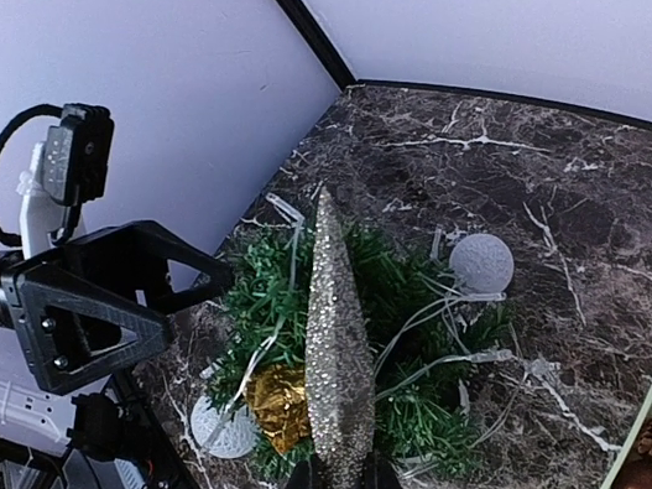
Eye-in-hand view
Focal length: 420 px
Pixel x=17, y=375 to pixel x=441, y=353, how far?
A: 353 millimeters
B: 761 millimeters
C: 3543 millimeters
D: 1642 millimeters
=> B
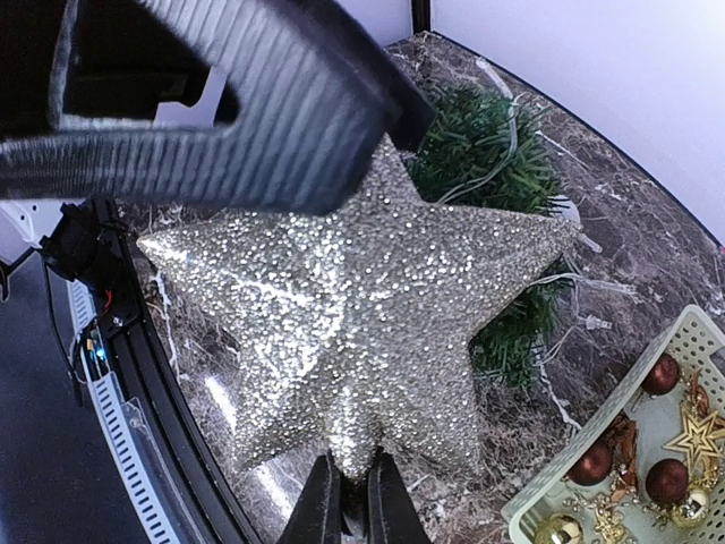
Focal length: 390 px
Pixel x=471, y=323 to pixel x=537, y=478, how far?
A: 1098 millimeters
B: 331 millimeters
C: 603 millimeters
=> B
